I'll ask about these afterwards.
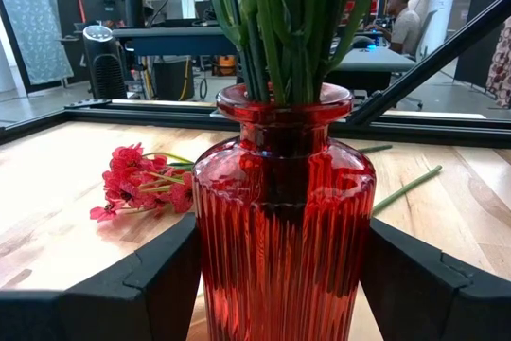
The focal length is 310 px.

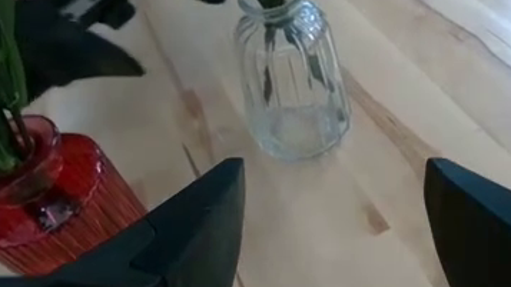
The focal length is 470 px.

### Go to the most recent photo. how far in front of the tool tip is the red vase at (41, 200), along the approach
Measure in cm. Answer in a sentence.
The forward distance from the fingertips along the gripper's pointing direction to the red vase at (41, 200) is 4.2cm.

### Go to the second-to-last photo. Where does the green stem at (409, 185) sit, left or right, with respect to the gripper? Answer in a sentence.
Relative to the gripper, the green stem at (409, 185) is on the right.

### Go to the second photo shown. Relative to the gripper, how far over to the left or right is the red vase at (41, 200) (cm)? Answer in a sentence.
Seen from the wrist camera, the red vase at (41, 200) is offset from the fingertips by 10.1cm to the left.

